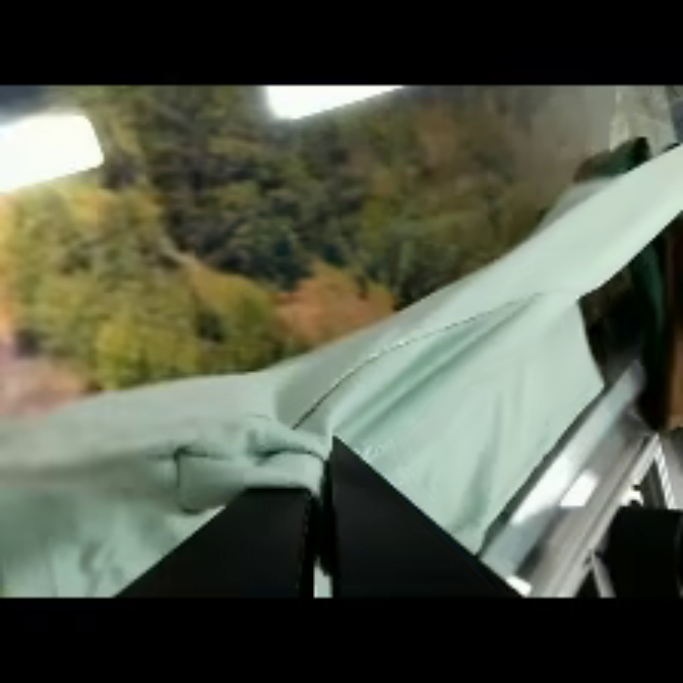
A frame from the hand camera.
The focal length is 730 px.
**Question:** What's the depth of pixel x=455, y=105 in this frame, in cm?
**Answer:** It's 69.1 cm away.

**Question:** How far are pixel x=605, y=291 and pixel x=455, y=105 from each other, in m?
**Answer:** 0.339 m

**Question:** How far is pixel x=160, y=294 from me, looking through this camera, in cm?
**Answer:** The depth is 44.5 cm.

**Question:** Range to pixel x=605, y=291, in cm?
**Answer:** It's 89.3 cm away.

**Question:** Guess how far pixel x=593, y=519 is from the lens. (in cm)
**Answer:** Approximately 80.0 cm.

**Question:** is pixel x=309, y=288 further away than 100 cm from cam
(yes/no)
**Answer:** No.

